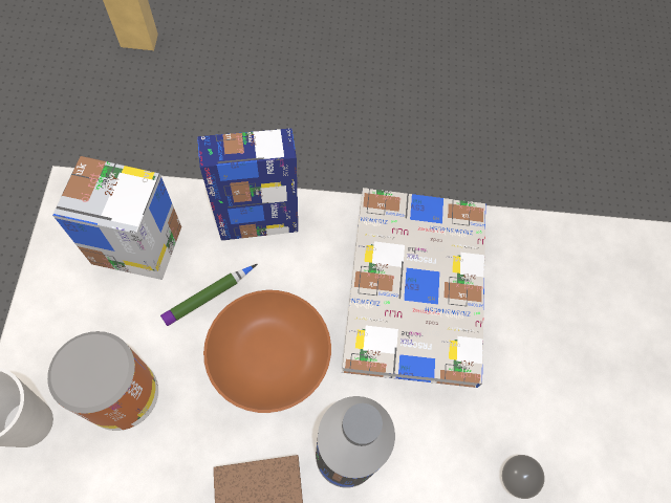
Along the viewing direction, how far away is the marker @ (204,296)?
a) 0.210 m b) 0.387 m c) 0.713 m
c) 0.713 m
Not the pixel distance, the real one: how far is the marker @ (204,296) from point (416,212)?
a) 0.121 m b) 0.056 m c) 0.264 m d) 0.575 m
c) 0.264 m
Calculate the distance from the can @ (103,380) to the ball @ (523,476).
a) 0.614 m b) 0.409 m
b) 0.409 m
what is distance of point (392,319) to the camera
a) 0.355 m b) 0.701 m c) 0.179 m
b) 0.701 m
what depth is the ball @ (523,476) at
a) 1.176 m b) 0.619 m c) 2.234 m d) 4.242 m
b) 0.619 m
